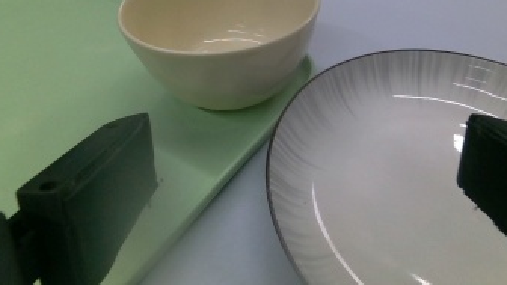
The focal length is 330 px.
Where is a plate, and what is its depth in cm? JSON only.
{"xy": [379, 222], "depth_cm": 16.2}
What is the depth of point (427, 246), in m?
0.154
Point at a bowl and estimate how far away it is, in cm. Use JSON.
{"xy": [216, 20], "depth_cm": 25.8}
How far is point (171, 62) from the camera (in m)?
0.169
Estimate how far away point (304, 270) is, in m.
0.127
